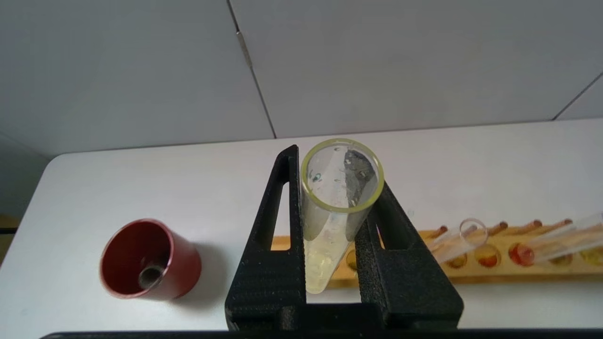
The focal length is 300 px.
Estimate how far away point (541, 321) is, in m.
0.325
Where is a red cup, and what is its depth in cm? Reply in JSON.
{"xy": [149, 259], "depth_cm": 39.0}
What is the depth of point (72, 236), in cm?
44.1
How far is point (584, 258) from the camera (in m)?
0.274
